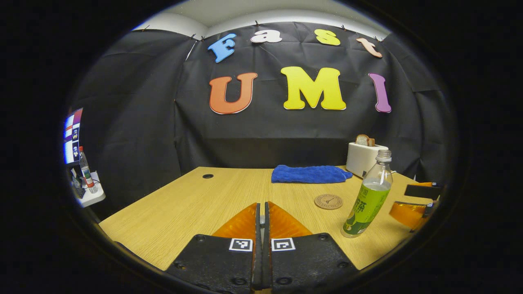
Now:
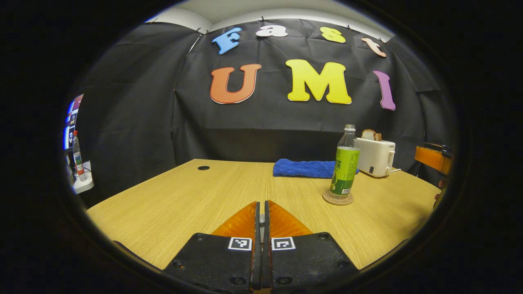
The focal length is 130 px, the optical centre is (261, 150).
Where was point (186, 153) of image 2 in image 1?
[191, 162]
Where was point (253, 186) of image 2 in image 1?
[253, 193]
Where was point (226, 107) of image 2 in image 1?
[225, 117]
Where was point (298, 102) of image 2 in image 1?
[294, 110]
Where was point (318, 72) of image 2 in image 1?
[313, 79]
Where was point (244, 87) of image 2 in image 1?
[241, 97]
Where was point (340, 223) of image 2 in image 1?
[327, 226]
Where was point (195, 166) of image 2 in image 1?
[200, 174]
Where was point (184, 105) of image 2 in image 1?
[185, 115]
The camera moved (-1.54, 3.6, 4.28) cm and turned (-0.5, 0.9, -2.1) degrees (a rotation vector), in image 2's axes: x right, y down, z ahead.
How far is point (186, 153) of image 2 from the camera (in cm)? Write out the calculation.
Same point in image 1: (191, 162)
Lens distortion: too large to triangulate
Depth ≈ 73.5 cm
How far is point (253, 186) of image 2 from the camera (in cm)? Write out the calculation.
Same point in image 1: (253, 193)
Lens distortion: too large to triangulate
Depth ≈ 38.3 cm
